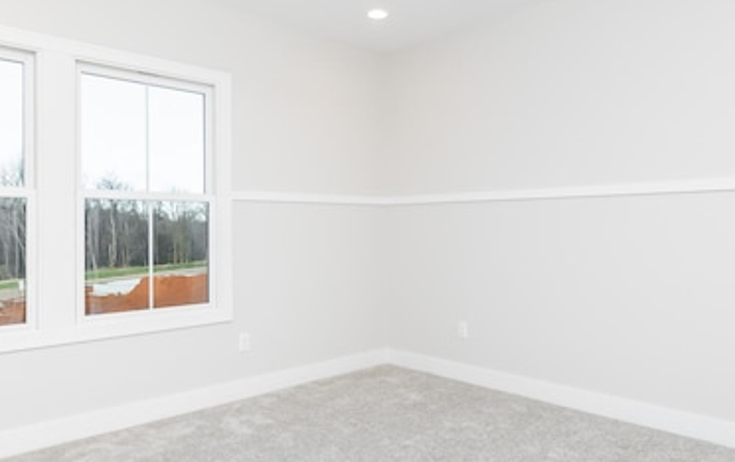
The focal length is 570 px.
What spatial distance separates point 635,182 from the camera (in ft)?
10.6

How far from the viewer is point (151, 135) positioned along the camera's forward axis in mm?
3598

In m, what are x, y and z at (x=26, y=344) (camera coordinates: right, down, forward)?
(-1.74, 0.58, 3.02)

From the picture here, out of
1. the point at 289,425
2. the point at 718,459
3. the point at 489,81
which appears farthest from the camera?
the point at 489,81

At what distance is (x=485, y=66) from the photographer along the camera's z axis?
402 centimetres

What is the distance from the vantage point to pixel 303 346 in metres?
4.19

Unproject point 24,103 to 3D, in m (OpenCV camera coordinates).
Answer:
(-1.80, -0.67, 3.11)

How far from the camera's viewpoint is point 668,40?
3085mm

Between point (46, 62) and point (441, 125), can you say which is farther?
point (441, 125)

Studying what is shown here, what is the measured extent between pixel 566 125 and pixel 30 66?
3081mm

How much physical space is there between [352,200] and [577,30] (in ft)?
6.67

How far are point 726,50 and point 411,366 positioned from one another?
3.02 m

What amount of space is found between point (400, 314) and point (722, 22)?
9.74ft

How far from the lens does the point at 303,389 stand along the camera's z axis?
13.0ft

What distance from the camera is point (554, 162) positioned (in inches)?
143

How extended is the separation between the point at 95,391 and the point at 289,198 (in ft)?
5.63

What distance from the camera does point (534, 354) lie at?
3718mm

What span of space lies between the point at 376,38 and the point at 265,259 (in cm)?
189

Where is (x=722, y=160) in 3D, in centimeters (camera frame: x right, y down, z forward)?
(186, -37, 288)

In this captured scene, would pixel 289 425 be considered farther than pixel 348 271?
No

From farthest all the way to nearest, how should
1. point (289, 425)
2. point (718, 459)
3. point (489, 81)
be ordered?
point (489, 81)
point (289, 425)
point (718, 459)

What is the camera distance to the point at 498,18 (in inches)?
154
